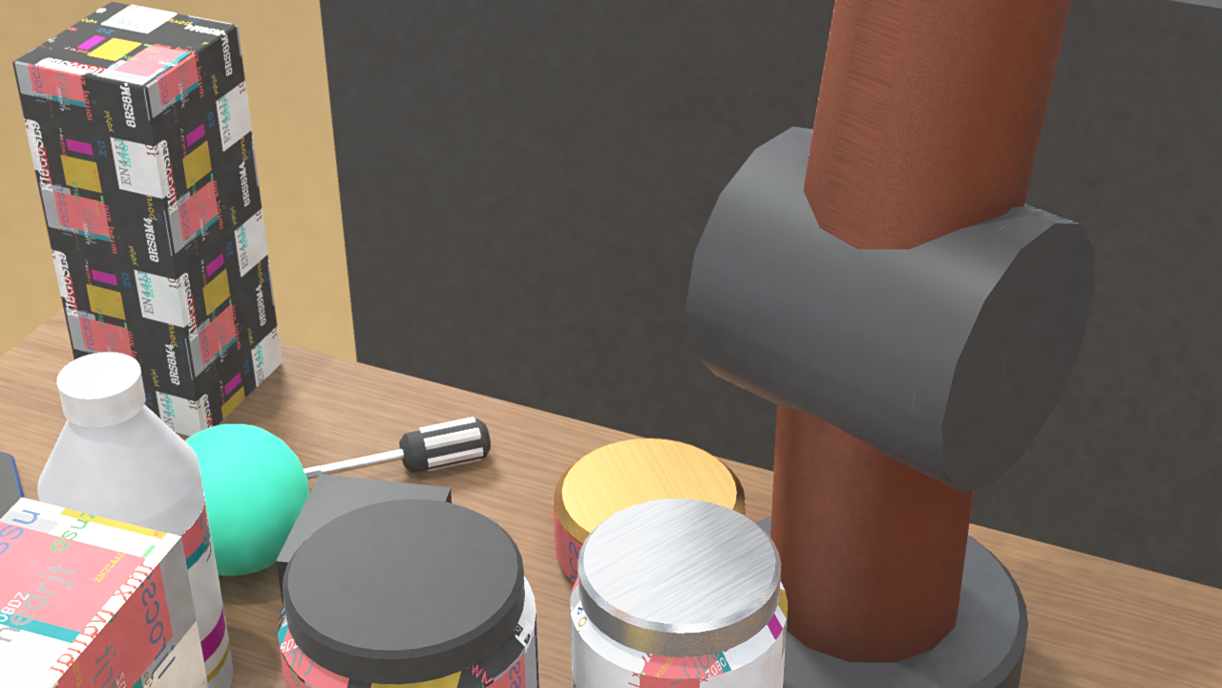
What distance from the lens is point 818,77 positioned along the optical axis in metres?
1.068

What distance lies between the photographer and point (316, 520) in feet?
2.481

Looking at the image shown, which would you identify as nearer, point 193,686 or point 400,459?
point 193,686

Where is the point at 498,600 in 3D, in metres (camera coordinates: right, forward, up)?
(-0.037, 0.603, -0.085)

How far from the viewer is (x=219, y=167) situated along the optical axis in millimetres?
860

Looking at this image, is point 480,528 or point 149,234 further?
point 149,234

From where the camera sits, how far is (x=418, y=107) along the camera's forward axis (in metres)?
1.203

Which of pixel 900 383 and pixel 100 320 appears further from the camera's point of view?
pixel 100 320

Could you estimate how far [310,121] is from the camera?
3.179m

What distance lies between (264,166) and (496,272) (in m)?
1.878

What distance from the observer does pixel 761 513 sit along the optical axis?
2.784ft

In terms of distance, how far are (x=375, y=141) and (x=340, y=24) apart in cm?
8.4

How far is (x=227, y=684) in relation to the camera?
75.4cm

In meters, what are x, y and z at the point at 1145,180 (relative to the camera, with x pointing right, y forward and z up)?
(0.297, 1.015, 0.091)

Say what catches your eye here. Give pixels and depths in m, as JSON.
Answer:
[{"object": "jar", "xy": [678, 601], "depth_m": 0.617}, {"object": "ball", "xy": [248, 494], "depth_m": 0.777}]

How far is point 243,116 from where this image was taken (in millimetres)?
870

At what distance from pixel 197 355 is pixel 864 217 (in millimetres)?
387

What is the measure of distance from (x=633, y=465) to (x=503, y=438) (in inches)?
3.92
